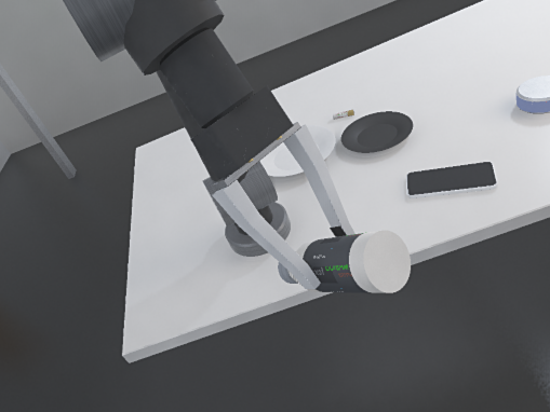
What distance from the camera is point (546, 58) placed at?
1116mm

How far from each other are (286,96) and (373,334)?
958 mm

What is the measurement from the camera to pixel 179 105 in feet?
2.56

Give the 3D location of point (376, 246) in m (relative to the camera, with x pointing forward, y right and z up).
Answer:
(0.358, 0.072, -0.029)

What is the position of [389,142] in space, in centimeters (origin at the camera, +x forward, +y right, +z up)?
(105.5, 23.8, 13.3)

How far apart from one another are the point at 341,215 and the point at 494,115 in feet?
2.43

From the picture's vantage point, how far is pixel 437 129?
1.05 meters

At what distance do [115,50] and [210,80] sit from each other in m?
0.08

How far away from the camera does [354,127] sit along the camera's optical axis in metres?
1.13

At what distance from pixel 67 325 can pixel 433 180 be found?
2072 mm

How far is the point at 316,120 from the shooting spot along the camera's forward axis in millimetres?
1231

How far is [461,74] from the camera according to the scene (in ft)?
3.85

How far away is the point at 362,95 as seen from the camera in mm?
1248

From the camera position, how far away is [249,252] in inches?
36.35

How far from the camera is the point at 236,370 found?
187.3cm

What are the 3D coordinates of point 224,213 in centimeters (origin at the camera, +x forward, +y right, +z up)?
(85.7, -9.2, -1.3)
